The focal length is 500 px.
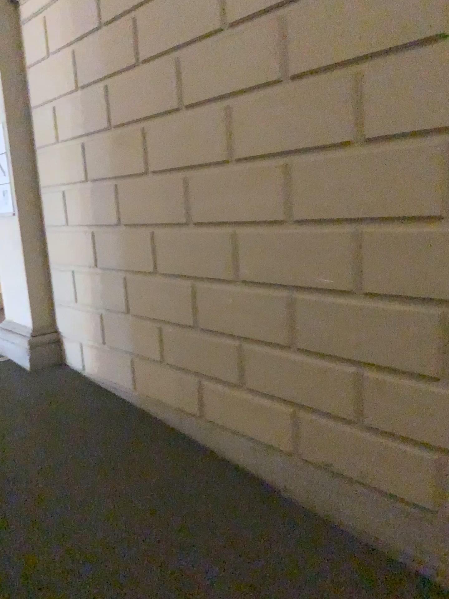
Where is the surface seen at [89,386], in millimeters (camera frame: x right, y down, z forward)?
(-965, 667, 3557)

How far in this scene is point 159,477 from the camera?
8.15ft

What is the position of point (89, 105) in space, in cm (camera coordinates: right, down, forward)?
(-85, -119, 315)

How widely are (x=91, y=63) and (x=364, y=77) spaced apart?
195 cm

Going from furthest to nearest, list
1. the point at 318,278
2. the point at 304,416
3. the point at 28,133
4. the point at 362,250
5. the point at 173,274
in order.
the point at 28,133 > the point at 173,274 > the point at 304,416 > the point at 318,278 > the point at 362,250

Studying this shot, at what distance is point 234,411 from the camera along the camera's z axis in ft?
8.59

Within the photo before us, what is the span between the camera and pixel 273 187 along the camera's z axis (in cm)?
217

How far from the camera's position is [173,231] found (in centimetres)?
273

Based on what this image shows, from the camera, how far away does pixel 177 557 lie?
1987 mm

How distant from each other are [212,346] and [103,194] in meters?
1.29

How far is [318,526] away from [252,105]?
6.09 feet

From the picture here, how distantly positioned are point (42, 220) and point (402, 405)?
3013 mm

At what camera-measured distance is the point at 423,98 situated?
164cm

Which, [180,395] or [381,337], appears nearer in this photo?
[381,337]

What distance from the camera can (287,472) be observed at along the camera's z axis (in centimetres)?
237

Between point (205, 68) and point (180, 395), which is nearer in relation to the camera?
point (205, 68)

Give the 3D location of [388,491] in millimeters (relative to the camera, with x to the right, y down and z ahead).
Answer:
(660, 795, 1989)

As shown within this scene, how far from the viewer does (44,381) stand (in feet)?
11.9

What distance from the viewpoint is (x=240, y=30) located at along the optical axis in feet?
7.05

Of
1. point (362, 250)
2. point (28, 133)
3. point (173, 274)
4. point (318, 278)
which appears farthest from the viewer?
point (28, 133)

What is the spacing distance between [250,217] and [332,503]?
133 cm

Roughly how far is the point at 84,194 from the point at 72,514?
6.66ft

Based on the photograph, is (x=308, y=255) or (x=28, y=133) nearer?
(x=308, y=255)
